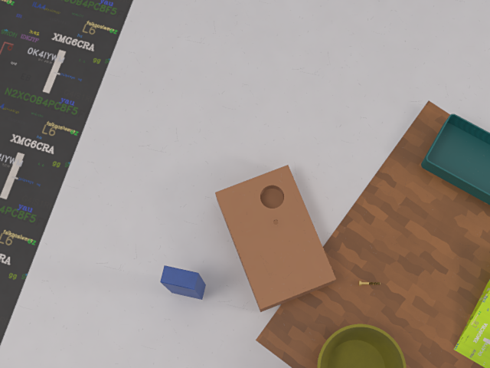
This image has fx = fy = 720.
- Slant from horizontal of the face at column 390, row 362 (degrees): 70 degrees
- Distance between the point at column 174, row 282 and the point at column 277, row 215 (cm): 18.7 centimetres
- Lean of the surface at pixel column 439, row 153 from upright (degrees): 90 degrees
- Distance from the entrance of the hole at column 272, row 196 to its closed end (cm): 1.9 centimetres
